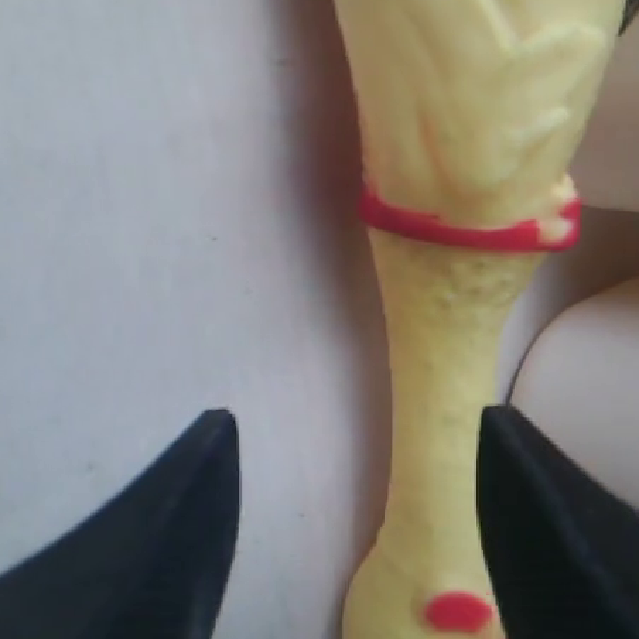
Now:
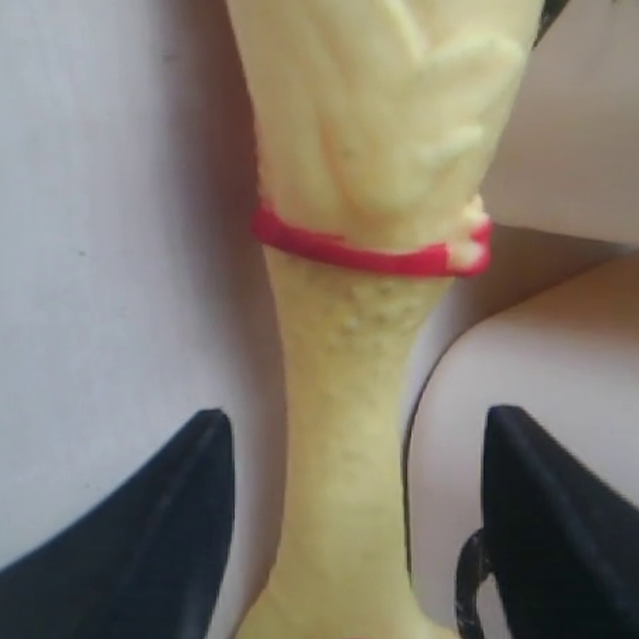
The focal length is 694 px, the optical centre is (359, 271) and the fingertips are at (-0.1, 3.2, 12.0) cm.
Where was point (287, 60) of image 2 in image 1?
[390, 58]
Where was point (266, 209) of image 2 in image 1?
[370, 194]
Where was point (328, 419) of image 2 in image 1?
[429, 386]
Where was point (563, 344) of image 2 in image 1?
out of view
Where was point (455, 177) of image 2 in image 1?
[544, 156]
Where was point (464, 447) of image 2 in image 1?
[557, 421]
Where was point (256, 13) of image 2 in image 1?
[361, 19]
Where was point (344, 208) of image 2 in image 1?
[440, 189]
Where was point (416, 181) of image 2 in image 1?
[506, 161]
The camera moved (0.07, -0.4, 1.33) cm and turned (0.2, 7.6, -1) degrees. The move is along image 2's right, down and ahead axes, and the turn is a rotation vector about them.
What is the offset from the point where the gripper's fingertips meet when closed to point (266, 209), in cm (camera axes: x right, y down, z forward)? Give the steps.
In image 1: (370, 194)
Lens distortion: small
Corrected for the turn = (370, 194) rotated by (-0.2, -7.6, 1) degrees = (279, 195)
Disparity in y = 195 − 209 = -14 px
Pixels from centre = 195 − 271 = -76 px
Depth = (focal length × move down − pixels from centre × move ahead) / disparity = (694 × (-0.4) − (-76) × 1.33) / (-14) = (-277.6 − (-101.08)) / (-14) = -176.52 / (-14) = 12.6 cm
Right of the camera = (x − centre x) × depth / focal length = (266 − 359) × 12.6 / 694 = -1.7 cm
Down from the camera = (y − centre y) × depth / focal length = (209 − 271) × 12.6 / 694 = -1.1 cm
From the fingertips = (right, down, depth) − fingertips = (-1.7, -1.1, 12.6) − (-0.1, 3.2, 12.0) = (-1.6, -4.3, 0.6) cm
Would the fingertips close on that exact spot? no
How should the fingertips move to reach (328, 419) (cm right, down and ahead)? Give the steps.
In image 1: (429, 386)
Lens distortion: small
Corrected for the turn = (429, 386) rotated by (-0.2, -7.6, 1) degrees = (335, 388)
Disparity in y = 388 − 419 = -31 px
Pixels from centre = 388 − 271 = 117 px
Depth = (focal length × move down − pixels from centre × move ahead) / disparity = (694 × (-0.4) − 117 × 1.33) / (-31) = (-277.6 − 155.61) / (-31) = -433.21 / (-31) = 14.0 cm
Right of the camera = (x − centre x) × depth / focal length = (328 − 359) × 14.0 / 694 = -0.6 cm
Down from the camera = (y − centre y) × depth / focal length = (419 − 271) × 14.0 / 694 = 3.0 cm
From the fingertips = (right, down, depth) − fingertips = (-0.6, 3.0, 14.0) − (-0.1, 3.2, 12.0) = (-0.5, -0.2, 2.0) cm
Would the fingertips close on that exact spot? no
